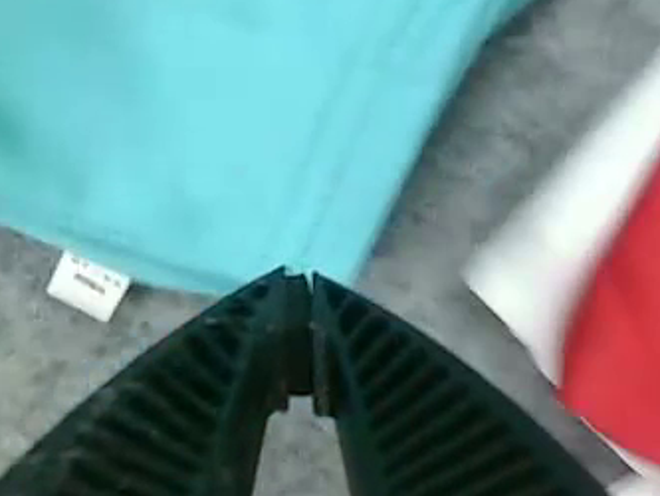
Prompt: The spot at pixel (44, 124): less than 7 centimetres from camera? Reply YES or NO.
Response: NO.

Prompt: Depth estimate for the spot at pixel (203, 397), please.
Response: 10.9 centimetres.

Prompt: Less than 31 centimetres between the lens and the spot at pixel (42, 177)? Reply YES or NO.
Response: YES.

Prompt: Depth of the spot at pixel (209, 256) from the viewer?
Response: 17.6 centimetres.

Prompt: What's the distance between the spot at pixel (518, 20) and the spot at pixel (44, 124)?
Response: 9.5 centimetres.

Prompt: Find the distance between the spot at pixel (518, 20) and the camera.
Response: 17.9 centimetres.

